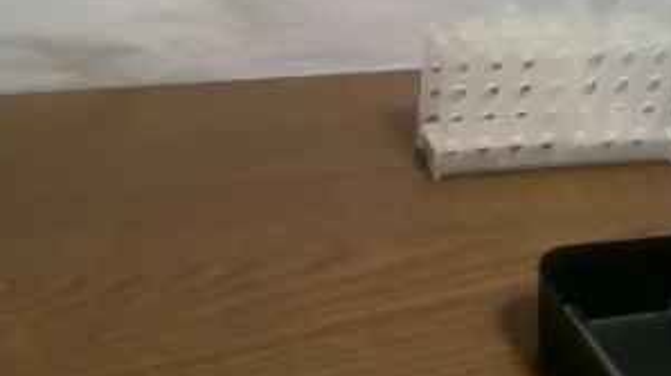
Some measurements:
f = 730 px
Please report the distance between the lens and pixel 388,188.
around 48.9 cm
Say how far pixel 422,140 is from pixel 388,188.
around 4.6 cm
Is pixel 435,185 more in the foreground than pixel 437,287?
nope
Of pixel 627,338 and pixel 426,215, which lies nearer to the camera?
pixel 627,338
